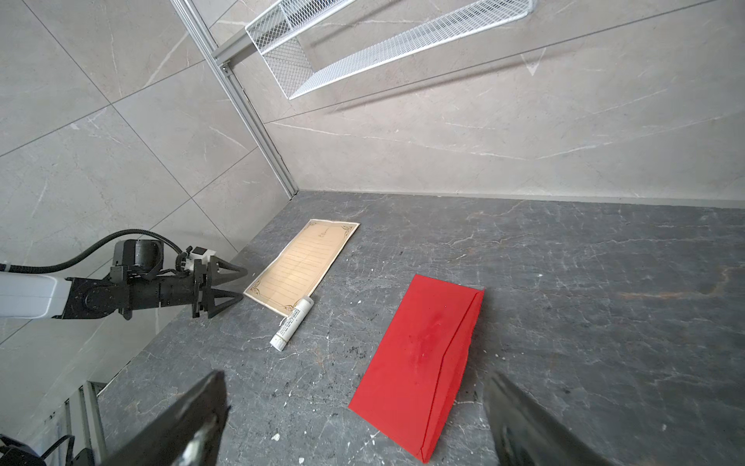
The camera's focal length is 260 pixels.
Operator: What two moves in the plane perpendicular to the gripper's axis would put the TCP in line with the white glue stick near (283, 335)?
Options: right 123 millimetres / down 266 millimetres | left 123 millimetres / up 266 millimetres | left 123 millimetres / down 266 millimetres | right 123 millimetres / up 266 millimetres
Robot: left 123 millimetres / down 266 millimetres
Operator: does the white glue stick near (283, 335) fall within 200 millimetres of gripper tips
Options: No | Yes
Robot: No
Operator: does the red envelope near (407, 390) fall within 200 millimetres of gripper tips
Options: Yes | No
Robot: No
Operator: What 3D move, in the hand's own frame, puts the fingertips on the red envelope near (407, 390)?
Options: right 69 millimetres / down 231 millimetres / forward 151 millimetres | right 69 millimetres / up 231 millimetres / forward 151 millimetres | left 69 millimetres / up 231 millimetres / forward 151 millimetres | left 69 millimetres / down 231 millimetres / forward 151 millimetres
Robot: right 69 millimetres / down 231 millimetres / forward 151 millimetres
